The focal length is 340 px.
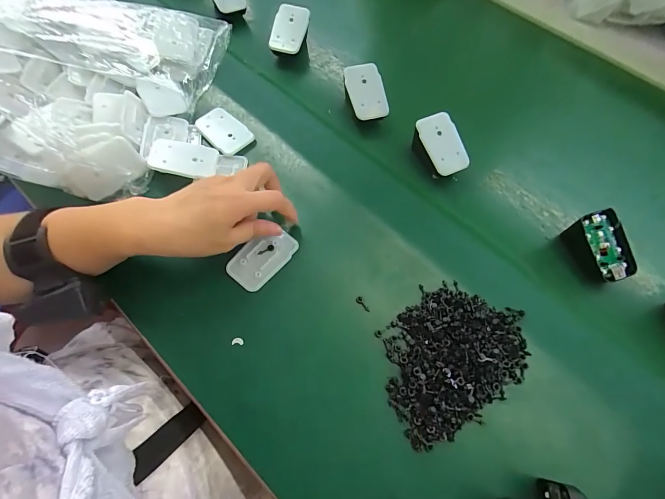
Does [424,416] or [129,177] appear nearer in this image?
[424,416]

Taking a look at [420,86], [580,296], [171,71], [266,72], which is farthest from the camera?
[420,86]

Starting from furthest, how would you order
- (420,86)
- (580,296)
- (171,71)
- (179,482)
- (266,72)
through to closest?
(420,86), (266,72), (171,71), (580,296), (179,482)

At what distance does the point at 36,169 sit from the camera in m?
0.343

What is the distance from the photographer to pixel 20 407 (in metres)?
0.201

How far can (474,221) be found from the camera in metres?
0.373

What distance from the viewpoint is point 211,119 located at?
399mm

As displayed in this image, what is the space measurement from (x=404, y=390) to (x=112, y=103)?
16.68 inches

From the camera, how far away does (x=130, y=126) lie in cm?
37.5

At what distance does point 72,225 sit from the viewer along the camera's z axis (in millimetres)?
278

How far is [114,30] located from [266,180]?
27.2cm

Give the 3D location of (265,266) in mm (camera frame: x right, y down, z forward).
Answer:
(-66, 17, 336)

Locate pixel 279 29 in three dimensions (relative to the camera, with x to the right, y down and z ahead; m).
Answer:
(-0.069, -0.285, 0.441)

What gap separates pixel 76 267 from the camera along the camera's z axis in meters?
0.284

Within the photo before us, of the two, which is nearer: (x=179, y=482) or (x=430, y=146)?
(x=179, y=482)

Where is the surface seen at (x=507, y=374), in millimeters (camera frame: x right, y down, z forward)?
(154, 110, 300)

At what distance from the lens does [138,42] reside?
40.4 cm

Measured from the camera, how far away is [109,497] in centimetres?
20.5

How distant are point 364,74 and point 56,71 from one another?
0.351 m

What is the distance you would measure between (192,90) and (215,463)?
407 millimetres

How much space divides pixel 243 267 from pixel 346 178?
171 millimetres

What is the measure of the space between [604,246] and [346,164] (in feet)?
0.936
